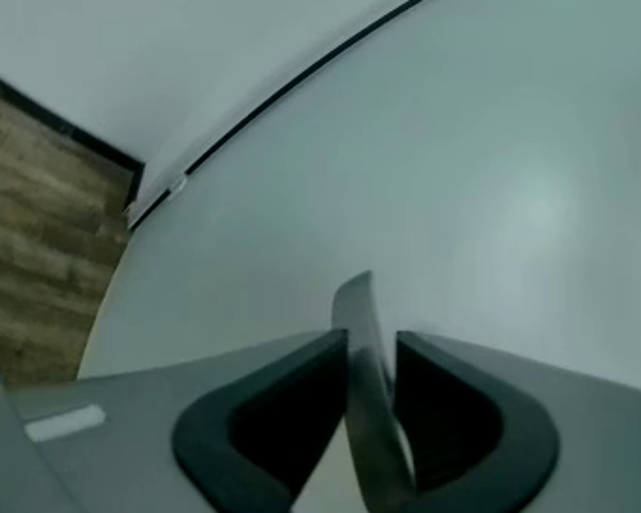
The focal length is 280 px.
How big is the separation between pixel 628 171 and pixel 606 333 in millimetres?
195

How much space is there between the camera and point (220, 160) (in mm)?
712

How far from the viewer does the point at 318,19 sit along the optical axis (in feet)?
1.85

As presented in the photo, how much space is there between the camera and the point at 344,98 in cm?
50.3

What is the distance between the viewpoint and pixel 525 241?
0.28 meters

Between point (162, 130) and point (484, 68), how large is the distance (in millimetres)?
1017

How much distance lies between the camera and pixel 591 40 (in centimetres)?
22.8

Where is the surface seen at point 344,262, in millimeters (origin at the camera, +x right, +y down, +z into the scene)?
(36, 9, 429)

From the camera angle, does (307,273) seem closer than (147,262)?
Yes

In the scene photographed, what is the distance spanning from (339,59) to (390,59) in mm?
140

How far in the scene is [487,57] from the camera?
33.5 centimetres

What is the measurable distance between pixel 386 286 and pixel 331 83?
443 mm

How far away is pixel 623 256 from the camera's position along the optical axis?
8.26 inches

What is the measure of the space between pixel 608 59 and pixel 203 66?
95.6 centimetres

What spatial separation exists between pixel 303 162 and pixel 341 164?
91mm

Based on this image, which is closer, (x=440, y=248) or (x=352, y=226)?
(x=440, y=248)

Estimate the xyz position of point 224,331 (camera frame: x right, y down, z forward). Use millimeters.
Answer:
(-186, 147, 558)

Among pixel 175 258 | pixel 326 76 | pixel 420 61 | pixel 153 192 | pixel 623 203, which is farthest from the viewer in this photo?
pixel 153 192

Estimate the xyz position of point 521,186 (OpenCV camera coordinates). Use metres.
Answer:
(0.250, -0.079, 0.291)

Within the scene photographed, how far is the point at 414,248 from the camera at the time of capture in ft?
1.21

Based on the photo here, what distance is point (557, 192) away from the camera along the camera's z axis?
0.862 ft

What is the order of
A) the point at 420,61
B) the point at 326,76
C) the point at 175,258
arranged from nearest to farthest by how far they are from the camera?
1. the point at 420,61
2. the point at 326,76
3. the point at 175,258

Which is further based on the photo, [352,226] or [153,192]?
[153,192]
